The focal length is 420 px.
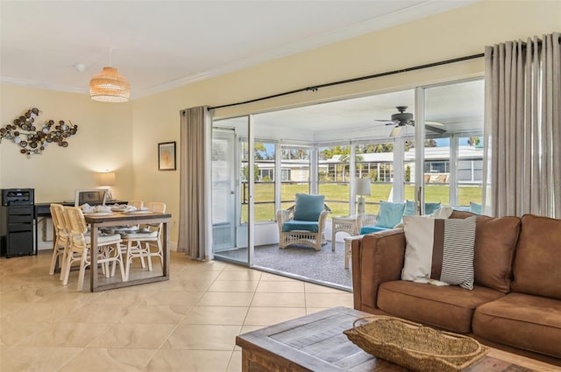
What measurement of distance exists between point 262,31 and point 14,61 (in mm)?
3469

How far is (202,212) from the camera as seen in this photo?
19.5 feet

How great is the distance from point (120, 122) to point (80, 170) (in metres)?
1.10

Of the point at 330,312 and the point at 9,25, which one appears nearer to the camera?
the point at 330,312

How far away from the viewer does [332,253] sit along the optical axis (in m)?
6.79

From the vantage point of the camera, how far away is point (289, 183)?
8312 millimetres

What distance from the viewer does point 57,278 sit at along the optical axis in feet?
15.9

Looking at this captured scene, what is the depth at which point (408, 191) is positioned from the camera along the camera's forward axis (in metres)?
5.35

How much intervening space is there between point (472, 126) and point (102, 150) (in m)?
6.12

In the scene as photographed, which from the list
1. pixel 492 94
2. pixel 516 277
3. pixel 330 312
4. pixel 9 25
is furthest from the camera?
pixel 9 25

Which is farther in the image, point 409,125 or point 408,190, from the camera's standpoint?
point 409,125

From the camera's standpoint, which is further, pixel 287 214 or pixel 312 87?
pixel 287 214

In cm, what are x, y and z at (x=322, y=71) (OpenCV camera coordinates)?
(45, -124, 454)

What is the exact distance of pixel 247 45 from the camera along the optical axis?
482 cm

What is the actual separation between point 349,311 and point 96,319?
232 cm

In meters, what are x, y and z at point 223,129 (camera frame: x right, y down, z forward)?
(-0.80, -0.81, 5.99)

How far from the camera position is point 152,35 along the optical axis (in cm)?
446

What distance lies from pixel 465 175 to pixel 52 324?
363cm

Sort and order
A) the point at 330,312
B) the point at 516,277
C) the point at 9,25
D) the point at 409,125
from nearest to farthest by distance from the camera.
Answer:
1. the point at 330,312
2. the point at 516,277
3. the point at 9,25
4. the point at 409,125

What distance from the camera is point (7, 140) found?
6426 millimetres

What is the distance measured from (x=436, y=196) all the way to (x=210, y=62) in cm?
334

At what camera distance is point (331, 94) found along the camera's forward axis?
4.41m

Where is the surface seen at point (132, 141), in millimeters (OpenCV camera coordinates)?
(-2701, -818, 7695)
